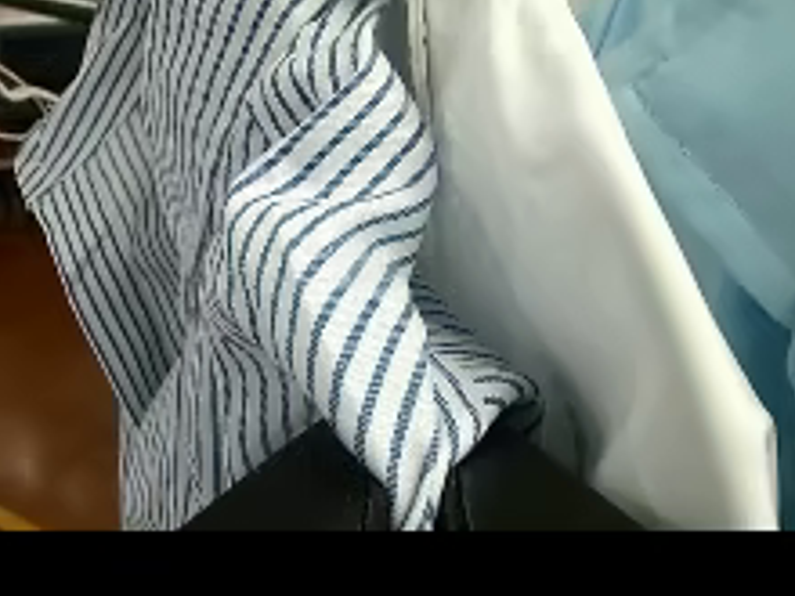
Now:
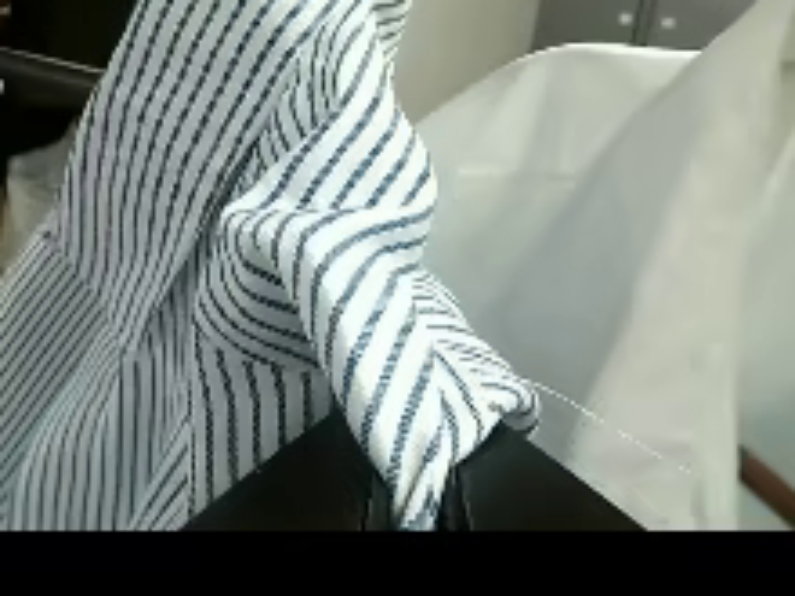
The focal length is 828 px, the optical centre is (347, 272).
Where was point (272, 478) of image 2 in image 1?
on the gripper
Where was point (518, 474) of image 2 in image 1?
on the gripper
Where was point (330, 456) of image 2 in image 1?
on the gripper
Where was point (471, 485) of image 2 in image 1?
on the gripper
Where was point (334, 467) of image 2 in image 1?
on the gripper
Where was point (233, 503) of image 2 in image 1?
on the gripper
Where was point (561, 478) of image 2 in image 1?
on the gripper
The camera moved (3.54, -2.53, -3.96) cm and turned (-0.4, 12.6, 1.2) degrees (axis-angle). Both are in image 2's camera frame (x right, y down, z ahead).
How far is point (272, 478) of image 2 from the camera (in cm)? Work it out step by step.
Match in image 1: it moves with the camera, so can't triangulate
Estimated depth: about 11.5 cm
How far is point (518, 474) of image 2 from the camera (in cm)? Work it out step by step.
Match in image 1: it moves with the camera, so can't triangulate
Estimated depth: about 11.7 cm
